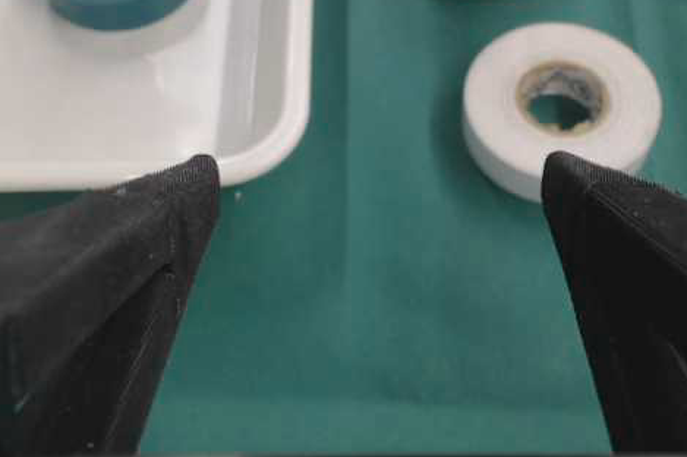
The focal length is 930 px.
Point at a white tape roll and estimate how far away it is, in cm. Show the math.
Pixel: (552, 59)
Endpoints: (465, 132), (654, 79)
Span in pixels = √((654 - 465)² + (132 - 79)²) = 196 px
True span ≈ 7.8 cm
Depth = focal length · true span / span in pixels = 930 · 7.8 / 196 = 37.0 cm
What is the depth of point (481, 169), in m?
0.37
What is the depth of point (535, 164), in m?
0.35
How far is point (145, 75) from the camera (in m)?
0.40
